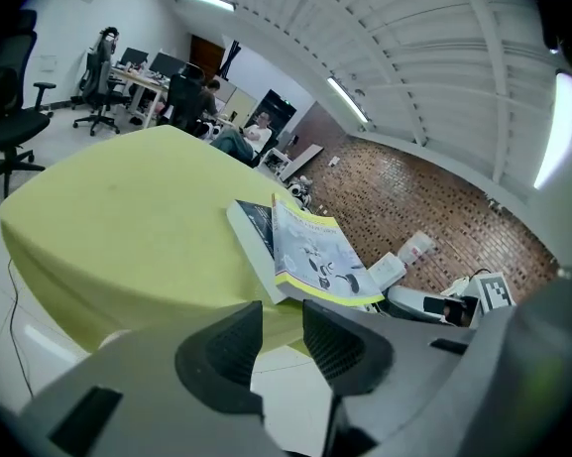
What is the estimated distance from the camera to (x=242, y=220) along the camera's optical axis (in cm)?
24.2

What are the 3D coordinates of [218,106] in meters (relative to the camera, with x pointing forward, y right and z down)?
(1.808, -1.017, -1.879)

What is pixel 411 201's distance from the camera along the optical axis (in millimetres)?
1974

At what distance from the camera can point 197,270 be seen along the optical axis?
155mm

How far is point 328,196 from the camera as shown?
349.5 cm

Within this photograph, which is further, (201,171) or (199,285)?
(201,171)

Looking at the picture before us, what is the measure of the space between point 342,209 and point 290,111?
672.2cm

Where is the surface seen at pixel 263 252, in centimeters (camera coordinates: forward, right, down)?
(21.2, -3.3, 3.4)

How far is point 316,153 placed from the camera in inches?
179.27

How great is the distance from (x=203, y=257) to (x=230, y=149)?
2081 mm

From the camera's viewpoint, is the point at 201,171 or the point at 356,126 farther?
the point at 356,126

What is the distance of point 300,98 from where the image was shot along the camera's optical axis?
615.1 cm

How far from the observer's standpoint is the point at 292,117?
677.9 cm

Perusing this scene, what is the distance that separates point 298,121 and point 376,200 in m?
6.807

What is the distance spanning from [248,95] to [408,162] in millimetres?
5339

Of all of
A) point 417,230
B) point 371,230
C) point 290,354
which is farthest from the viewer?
point 371,230

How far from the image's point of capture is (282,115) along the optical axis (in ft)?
21.791
